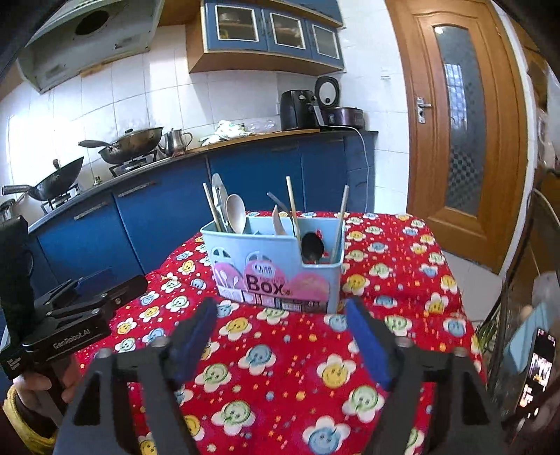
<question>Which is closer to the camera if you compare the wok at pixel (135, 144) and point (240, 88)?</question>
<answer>the wok at pixel (135, 144)</answer>
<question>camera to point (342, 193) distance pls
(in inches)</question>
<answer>51.6 inches</answer>
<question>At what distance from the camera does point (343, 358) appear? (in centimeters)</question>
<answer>20.1 centimeters</answer>
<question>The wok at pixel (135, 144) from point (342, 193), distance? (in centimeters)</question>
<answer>118.6 centimeters</answer>
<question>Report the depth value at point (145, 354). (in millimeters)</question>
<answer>64 millimeters</answer>
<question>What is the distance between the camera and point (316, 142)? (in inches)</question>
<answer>40.9 inches</answer>
